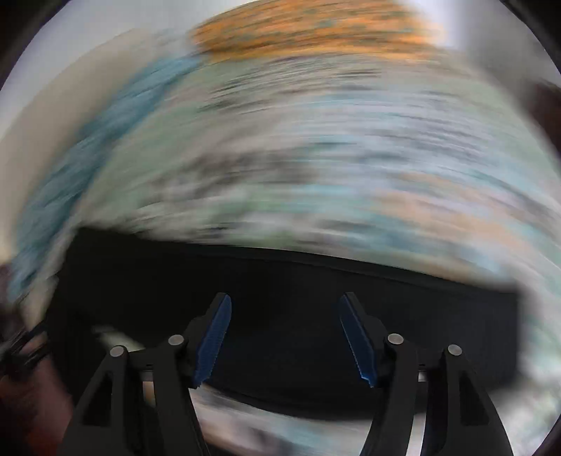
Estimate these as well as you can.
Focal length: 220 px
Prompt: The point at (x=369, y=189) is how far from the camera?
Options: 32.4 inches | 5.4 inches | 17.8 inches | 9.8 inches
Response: 9.8 inches

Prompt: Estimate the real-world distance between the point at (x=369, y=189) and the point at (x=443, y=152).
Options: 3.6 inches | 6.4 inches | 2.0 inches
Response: 6.4 inches

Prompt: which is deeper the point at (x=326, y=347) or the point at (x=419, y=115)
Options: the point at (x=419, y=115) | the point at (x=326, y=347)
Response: the point at (x=419, y=115)

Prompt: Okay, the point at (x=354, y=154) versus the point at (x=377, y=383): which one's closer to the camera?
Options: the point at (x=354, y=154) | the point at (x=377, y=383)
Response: the point at (x=377, y=383)

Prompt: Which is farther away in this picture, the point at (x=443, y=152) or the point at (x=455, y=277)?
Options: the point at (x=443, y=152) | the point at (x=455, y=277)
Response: the point at (x=443, y=152)

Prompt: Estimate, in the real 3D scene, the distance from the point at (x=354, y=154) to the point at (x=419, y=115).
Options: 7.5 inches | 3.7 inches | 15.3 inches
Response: 7.5 inches

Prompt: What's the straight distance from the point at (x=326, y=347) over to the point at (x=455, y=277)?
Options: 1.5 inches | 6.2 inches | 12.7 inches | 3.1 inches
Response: 6.2 inches

